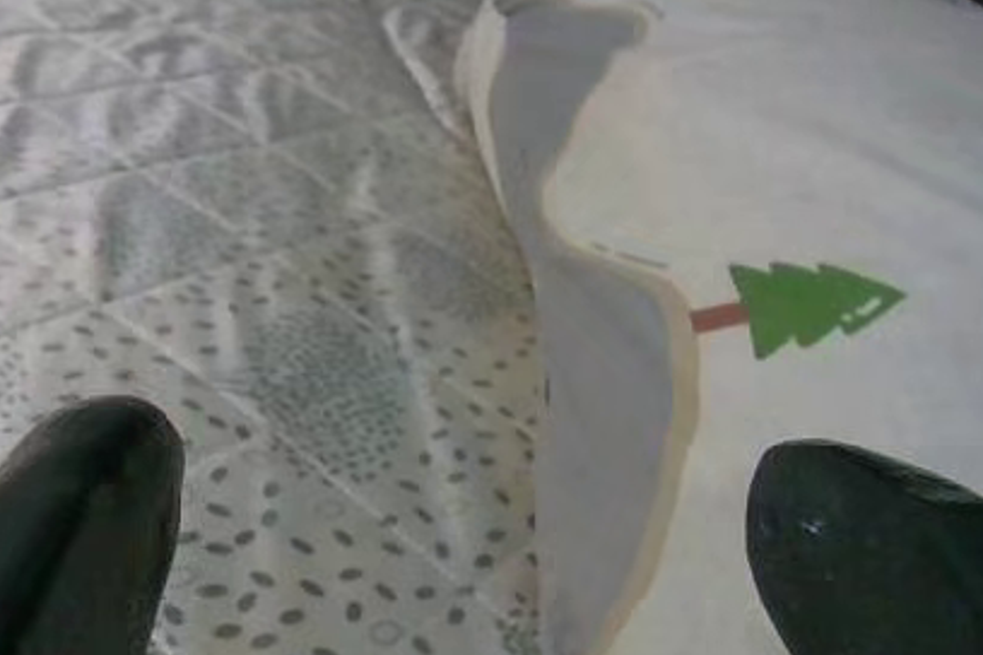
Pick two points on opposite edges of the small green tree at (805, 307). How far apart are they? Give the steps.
True size ≈ 5.8 cm
Endpoints: (694, 314), (894, 303)
Size in the image = √((894 − 694)² + (314 − 303)²) = 200 px
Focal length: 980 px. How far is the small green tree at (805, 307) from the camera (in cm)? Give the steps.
Distance = focal length × true size ÷ size in the image = 980 × 5.8 ÷ 200 = 28.4 cm
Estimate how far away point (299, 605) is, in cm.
31.8
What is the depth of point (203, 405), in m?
0.39
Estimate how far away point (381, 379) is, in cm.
43.7
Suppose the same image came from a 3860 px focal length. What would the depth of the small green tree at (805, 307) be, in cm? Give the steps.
Distance = focal length × true size ÷ size in the image = 3860 × 5.8 ÷ 200 = 111.9 cm
